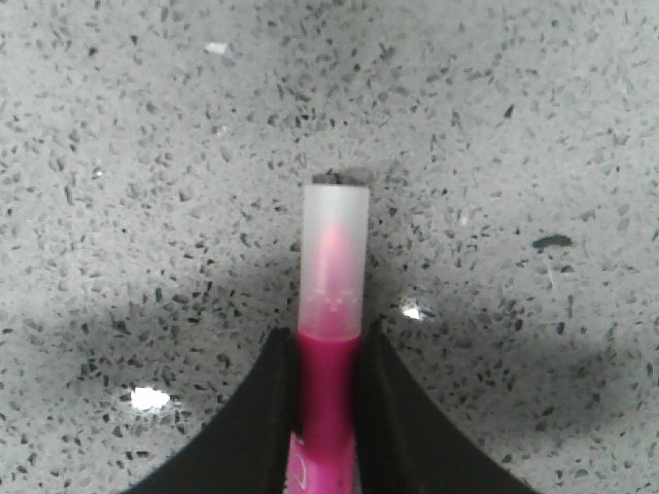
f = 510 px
**Question:** How far away from the viewer does the spot at pixel [113, 69] sit?
**Answer:** The range from the camera to the spot at pixel [113, 69] is 12.3 cm.

**Question:** What's the distance from my viewpoint to the spot at pixel [139, 462]?
**Answer:** The spot at pixel [139, 462] is at a depth of 12.9 cm.

**Question:** Determine whether the spot at pixel [100, 455] is located at a distance greater than 30 cm from the camera.
**Answer:** No

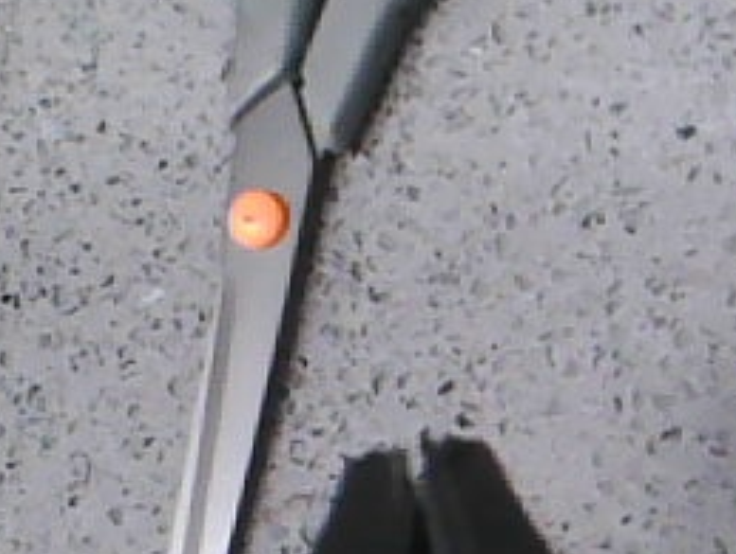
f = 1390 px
**Question:** How far away from the viewer does the spot at pixel [487, 12] sit?
**Answer:** The range from the camera to the spot at pixel [487, 12] is 23.5 cm.

**Question:** What's the distance from my viewpoint to the spot at pixel [348, 433]?
**Answer:** The spot at pixel [348, 433] is at a depth of 22.9 cm.

**Question:** Determine whether the spot at pixel [38, 285] is located at a distance greater than 10 cm from the camera.
**Answer:** Yes

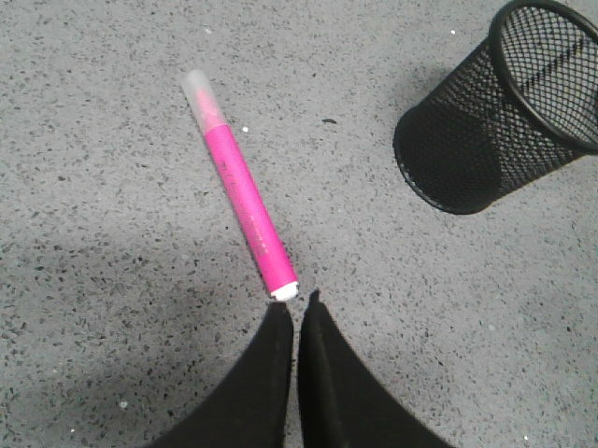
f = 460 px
**Question:** How far away from the viewer does the spot at pixel [325, 253] sit?
**Answer:** The range from the camera to the spot at pixel [325, 253] is 25.6 cm.

**Question:** What's the distance from my viewpoint to the spot at pixel [252, 133]?
**Answer:** The spot at pixel [252, 133] is at a depth of 26.7 cm.

**Question:** Determine whether the spot at pixel [529, 303] is located at a distance greater than 13 cm from the camera.
**Answer:** Yes

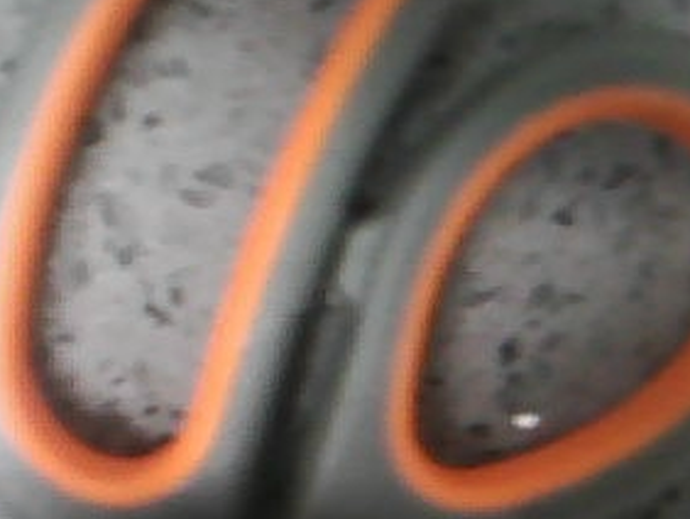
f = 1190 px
**Question:** How far away from the viewer does the spot at pixel [429, 380] sit?
**Answer:** The range from the camera to the spot at pixel [429, 380] is 12.4 cm.

**Question:** What's the distance from my viewpoint to the spot at pixel [326, 52]?
**Answer:** The spot at pixel [326, 52] is at a depth of 12.2 cm.

**Question:** Determine whether the spot at pixel [588, 412] is located at a distance greater than 23 cm from the camera.
**Answer:** No

